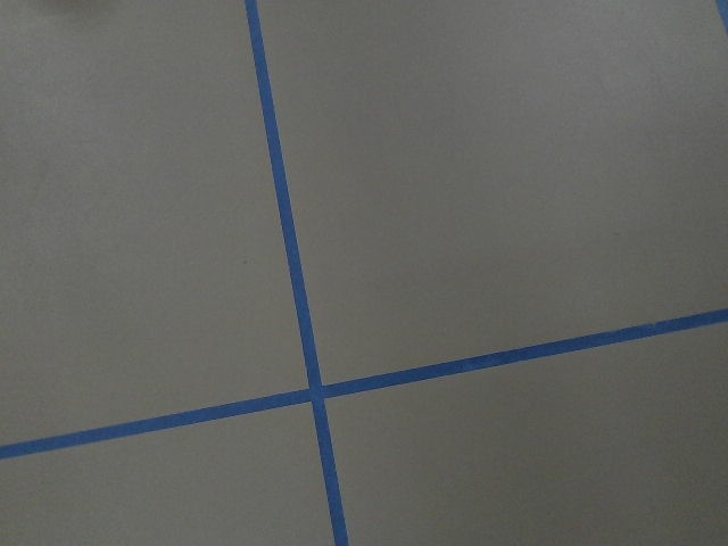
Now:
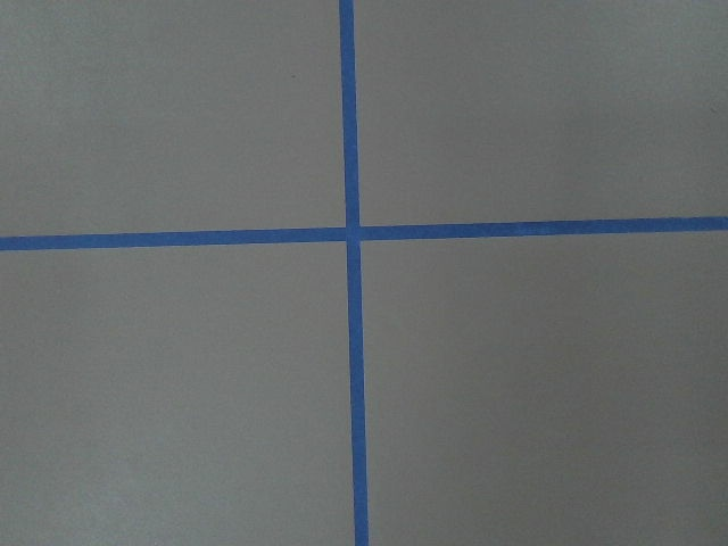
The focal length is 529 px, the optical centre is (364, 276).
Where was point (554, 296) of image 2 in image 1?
[511, 422]
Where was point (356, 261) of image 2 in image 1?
[323, 418]
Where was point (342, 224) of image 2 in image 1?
[306, 386]
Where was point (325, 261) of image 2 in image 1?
[294, 423]
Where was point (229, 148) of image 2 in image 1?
[193, 332]
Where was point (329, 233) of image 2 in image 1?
[294, 397]
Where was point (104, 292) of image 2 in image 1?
[88, 487]
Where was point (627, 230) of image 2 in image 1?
[564, 350]
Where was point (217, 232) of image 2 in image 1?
[190, 412]
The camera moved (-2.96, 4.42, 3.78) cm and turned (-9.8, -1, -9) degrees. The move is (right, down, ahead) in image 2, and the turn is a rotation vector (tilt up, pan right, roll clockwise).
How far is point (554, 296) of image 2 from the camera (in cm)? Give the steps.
Same point in image 1: (511, 422)
Lens distortion: small
Corrected for the turn = (511, 422) rotated by (9.8, 1, 9) degrees = (499, 350)
Shift in x = 499 - 554 = -55 px
Pixels from centre = 499 - 364 = 135 px
Depth = (focal length × move right - pixels from centre × move ahead) / shift = (529 × (-2.96) - 135 × 3.78) / (-55) = (-1565.84 - 510.3) / (-55) = -2076.14 / (-55) = 37.7 cm
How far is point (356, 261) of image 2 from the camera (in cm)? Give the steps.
Same point in image 1: (323, 418)
Lens distortion: small
Corrected for the turn = (323, 418) rotated by (9.8, 1, 9) degrees = (319, 317)
Shift in y = 317 - 261 = 56 px
Pixels from centre = 317 - 276 = 41 px
Depth = (focal length × move down - pixels from centre × move ahead) / shift = (529 × 4.42 - 41 × 3.78) / 56 = (2338.18 - 154.98) / 56 = 2183.2 / 56 = 39.0 cm
